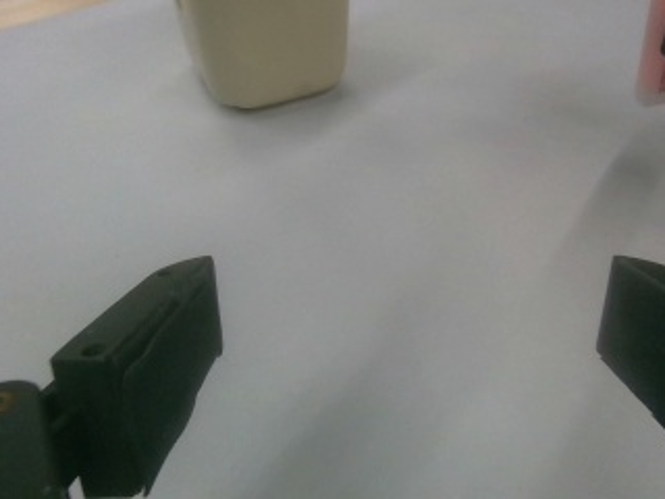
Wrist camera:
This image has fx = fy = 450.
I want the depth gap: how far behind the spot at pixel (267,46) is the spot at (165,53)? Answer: 68 mm
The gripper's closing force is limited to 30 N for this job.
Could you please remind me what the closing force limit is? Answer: 30 N
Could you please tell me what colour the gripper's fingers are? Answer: Dark grey or black
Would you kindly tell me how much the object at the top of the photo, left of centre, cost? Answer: I'm sorry, but I can't tell its price from the photo.
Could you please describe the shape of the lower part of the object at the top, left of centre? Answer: Boxy, with rounded corners
